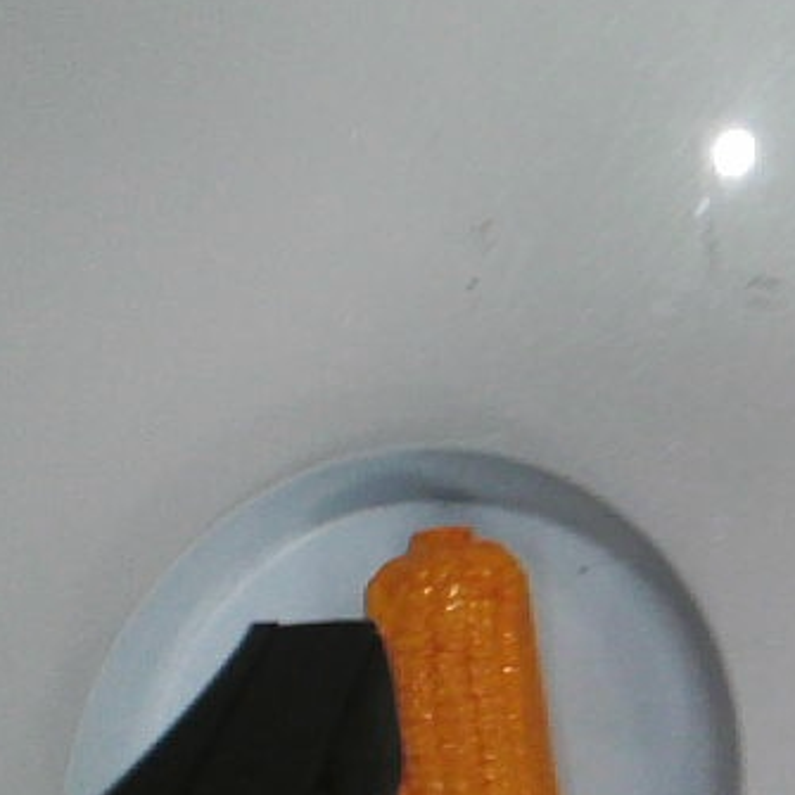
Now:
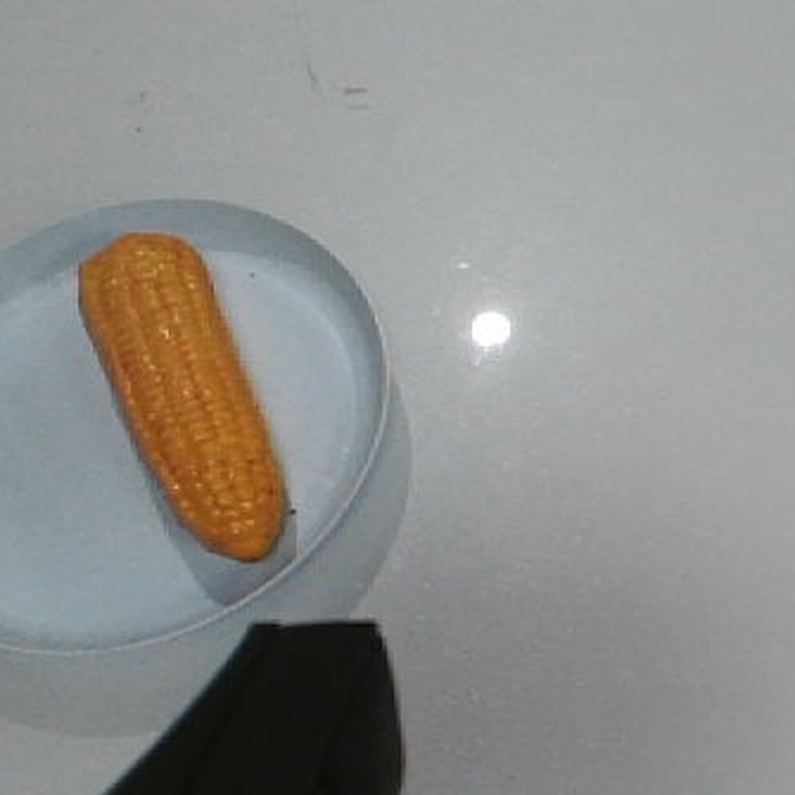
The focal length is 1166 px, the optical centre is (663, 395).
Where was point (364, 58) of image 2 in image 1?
[778, 232]
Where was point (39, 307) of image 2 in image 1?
[301, 556]
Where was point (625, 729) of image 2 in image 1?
out of view
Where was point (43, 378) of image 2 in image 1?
hidden
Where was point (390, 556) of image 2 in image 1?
out of view
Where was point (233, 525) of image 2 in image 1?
out of view
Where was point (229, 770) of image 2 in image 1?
on the gripper
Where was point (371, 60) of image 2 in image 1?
[787, 239]
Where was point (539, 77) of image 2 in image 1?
out of view
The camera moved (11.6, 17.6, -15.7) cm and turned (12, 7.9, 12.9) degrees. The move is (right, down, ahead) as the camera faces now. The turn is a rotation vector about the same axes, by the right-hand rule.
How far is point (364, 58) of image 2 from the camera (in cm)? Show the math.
Match in image 1: (778, 232)
Lens distortion: small
Without the rotation = (778, 232) rotated by (-12, -7.9, -12.9) degrees = (606, 473)
Disparity in y = 473 - 58 = 415 px
Pixels from centre = 473 - 395 = 78 px
Depth = (focal length * move down - pixels from centre * move ahead) / disparity = (1166 * 17.6 - 78 * (-15.7)) / 415 = (20521.6 - (-1224.6)) / 415 = 21746.2 / 415 = 52.4 cm
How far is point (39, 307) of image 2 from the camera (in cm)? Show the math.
Match in image 1: (301, 556)
Lens distortion: small
Without the rotation = (301, 556) rotated by (-12, -7.9, -12.9) degrees = (168, 939)
Disparity in y = 939 - 307 = 632 px
Pixels from centre = 939 - 395 = 544 px
Depth = (focal length * move down - pixels from centre * move ahead) / disparity = (1166 * 17.6 - 544 * (-15.7)) / 632 = (20521.6 - (-8540.8)) / 632 = 29062.4 / 632 = 46.0 cm
